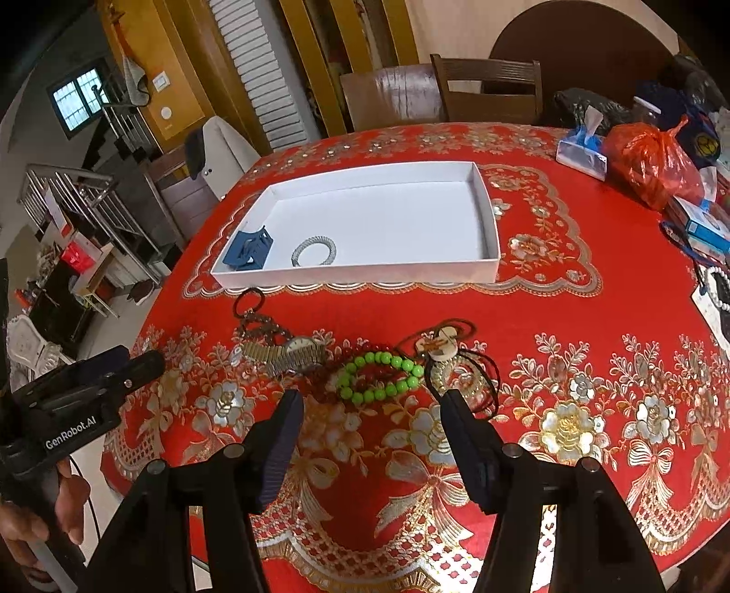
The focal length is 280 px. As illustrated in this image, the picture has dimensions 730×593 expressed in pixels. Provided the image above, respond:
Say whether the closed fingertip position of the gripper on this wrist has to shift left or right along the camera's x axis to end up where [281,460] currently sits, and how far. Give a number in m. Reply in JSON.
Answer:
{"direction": "left", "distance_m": 0.031}

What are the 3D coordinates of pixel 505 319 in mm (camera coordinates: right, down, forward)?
(124, -4, 233)

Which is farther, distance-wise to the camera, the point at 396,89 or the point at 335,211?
the point at 396,89

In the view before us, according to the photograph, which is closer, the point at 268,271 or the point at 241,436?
the point at 241,436

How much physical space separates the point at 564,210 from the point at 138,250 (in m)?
2.628

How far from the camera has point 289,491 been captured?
19.2 cm

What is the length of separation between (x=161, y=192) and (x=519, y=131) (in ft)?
4.045

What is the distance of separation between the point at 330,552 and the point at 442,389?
15.7 cm

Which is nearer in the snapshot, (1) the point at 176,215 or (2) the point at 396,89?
(2) the point at 396,89

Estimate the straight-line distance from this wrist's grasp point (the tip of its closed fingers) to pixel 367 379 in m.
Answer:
0.102

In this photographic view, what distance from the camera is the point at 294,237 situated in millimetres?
363

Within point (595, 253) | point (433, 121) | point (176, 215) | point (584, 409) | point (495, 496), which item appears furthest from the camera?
point (176, 215)

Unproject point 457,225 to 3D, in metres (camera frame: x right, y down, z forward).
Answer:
(0.106, -0.117, 0.310)

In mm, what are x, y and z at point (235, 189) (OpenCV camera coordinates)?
(-312, -318, 555)

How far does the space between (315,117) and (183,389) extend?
1.306 metres

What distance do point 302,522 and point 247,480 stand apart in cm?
15.1

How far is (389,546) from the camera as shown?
15.5cm

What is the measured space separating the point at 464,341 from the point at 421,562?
0.183 metres

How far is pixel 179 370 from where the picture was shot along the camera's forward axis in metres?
0.288

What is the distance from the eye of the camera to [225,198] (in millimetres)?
541

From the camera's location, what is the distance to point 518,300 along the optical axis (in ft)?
0.790

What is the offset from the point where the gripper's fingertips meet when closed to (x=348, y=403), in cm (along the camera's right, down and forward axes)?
(-1.7, 2.9, 9.6)

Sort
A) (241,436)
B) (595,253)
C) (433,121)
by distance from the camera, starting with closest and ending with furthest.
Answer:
(241,436) < (595,253) < (433,121)

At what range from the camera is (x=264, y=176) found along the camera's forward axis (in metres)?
0.548

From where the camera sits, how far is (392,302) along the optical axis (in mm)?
271

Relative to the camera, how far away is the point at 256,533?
17.3 centimetres

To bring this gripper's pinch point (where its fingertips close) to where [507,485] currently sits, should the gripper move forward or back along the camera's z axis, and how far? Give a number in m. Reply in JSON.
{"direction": "back", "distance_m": 0.065}
